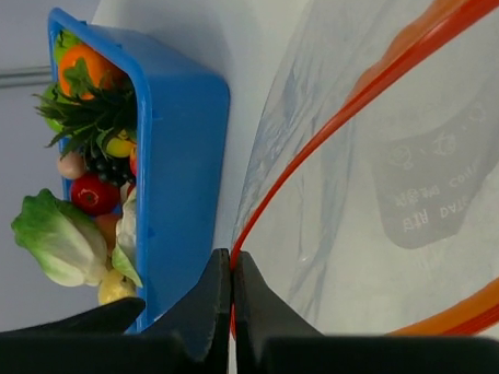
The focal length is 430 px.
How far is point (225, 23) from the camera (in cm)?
47.3
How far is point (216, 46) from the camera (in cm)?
49.7
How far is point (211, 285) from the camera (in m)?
0.106
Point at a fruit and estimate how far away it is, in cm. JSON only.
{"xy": [93, 196], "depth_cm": 68.4}
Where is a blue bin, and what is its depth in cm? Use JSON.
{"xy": [183, 97], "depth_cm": 43.9}
